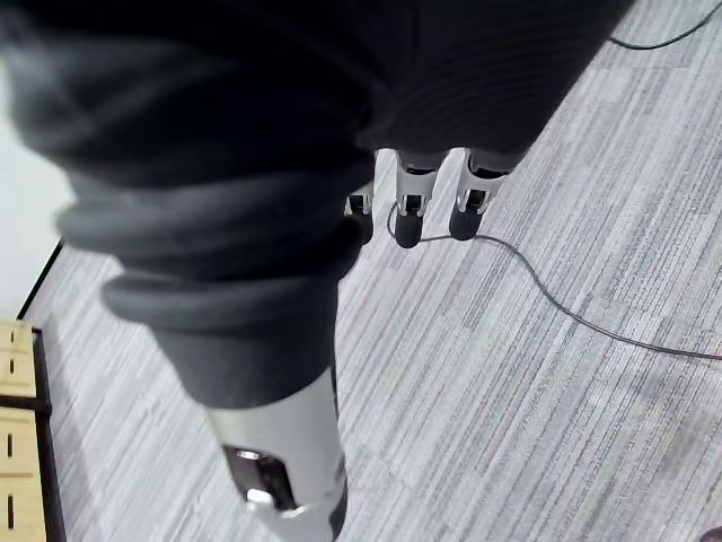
**Question:** is the camera less than 400 millimeters away from the surface at (493,221)
Yes or no?
**Answer:** No

**Question:** What's the camera depth reading for the surface at (543,72) in mm?
**Answer:** 63 millimeters

**Question:** Depth estimate for the surface at (272,469), please. Measure in mm.
**Answer:** 70 millimeters

**Question:** Based on this photo, what's the distance between the surface at (543,72) and the surface at (272,469) in mm?
**Answer:** 93 millimeters

**Question:** What's the camera depth reading for the surface at (569,366) in mm?
**Answer:** 585 millimeters

**Question:** What is the direct line distance between the surface at (493,221) and the surface at (662,33) in mm?
**Answer:** 525 millimeters

**Question:** Find the distance between the surface at (545,166) and the camera. Measure in mm.
**Answer:** 722 millimeters

